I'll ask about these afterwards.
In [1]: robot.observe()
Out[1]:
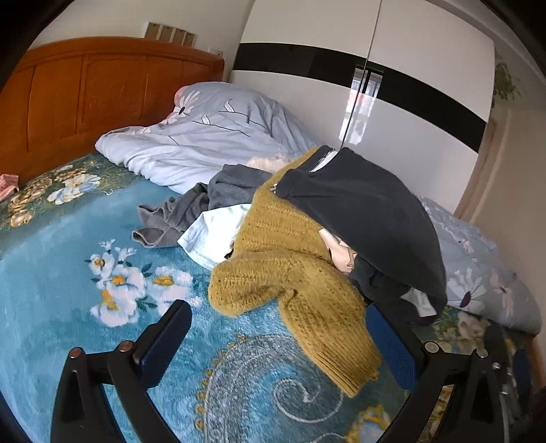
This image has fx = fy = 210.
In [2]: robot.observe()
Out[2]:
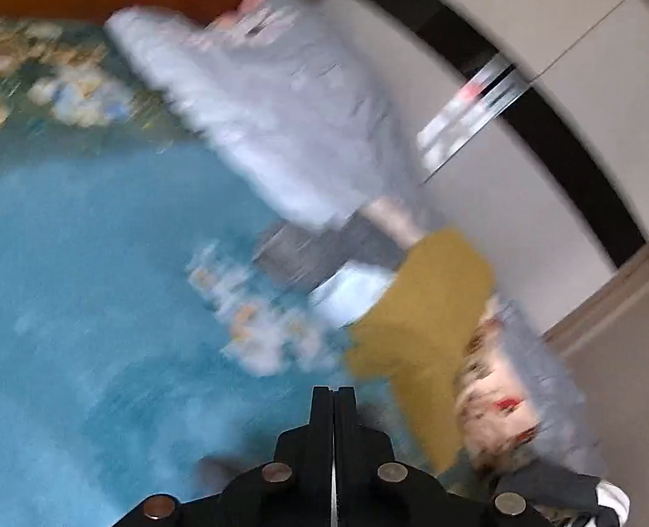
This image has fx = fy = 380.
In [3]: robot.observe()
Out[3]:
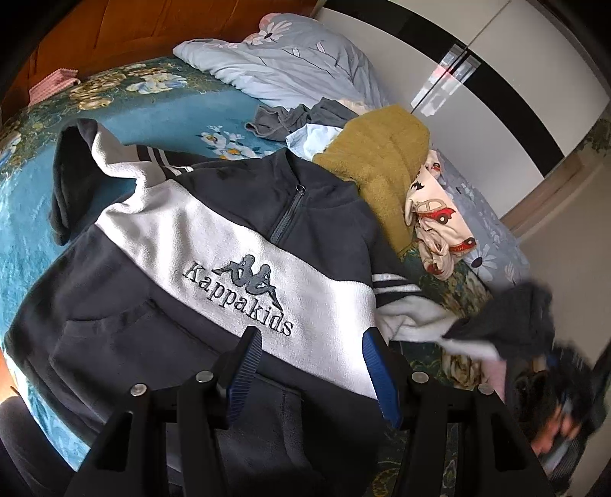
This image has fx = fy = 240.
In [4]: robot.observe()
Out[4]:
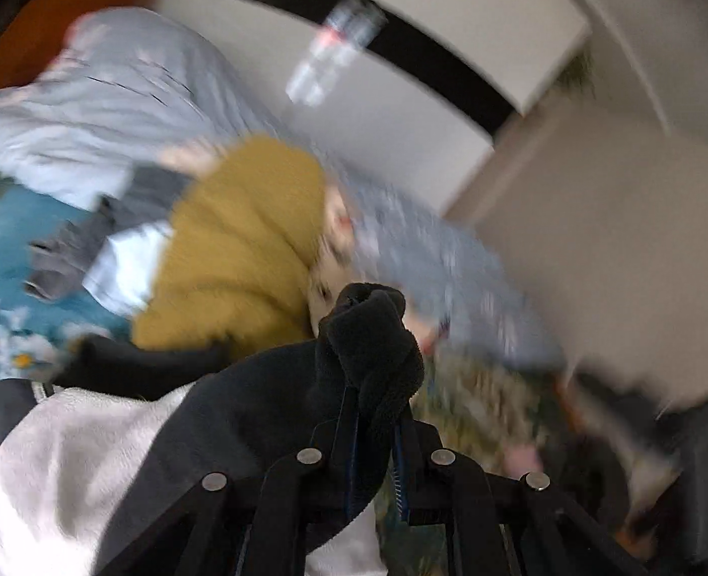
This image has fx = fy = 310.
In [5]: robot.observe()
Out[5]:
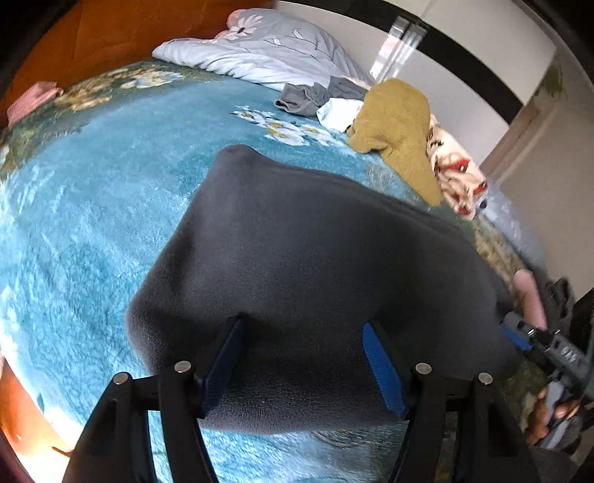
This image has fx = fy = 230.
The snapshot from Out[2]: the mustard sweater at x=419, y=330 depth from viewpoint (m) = 0.511
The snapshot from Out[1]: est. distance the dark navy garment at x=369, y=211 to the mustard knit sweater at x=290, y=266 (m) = 0.118
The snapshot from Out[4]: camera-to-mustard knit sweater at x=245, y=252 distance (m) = 0.321
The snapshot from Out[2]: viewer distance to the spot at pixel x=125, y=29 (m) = 0.618
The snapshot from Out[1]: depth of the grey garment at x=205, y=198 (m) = 0.323
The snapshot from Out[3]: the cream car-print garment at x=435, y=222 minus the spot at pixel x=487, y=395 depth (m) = 0.337
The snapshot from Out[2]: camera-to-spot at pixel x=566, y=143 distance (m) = 1.432
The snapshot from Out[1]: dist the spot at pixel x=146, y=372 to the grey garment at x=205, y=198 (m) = 0.300
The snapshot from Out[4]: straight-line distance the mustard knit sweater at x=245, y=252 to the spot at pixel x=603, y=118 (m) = 3.319
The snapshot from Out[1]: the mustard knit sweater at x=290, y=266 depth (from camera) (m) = 0.232
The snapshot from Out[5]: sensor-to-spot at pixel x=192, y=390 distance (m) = 0.061
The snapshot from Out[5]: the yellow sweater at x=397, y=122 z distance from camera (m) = 0.399
